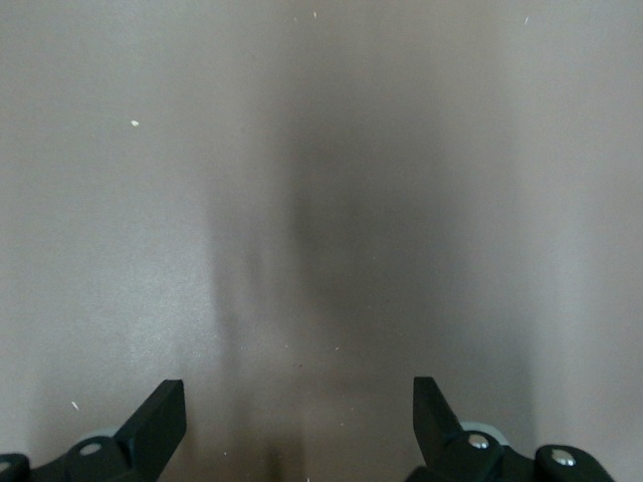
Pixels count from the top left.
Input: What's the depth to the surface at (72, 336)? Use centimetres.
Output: 25.1
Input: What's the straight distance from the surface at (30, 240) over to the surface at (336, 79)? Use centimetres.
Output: 23.1
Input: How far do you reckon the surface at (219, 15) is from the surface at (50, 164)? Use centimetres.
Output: 15.0
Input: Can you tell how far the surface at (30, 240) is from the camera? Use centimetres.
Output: 24.7
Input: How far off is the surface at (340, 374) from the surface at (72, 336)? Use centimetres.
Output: 18.1
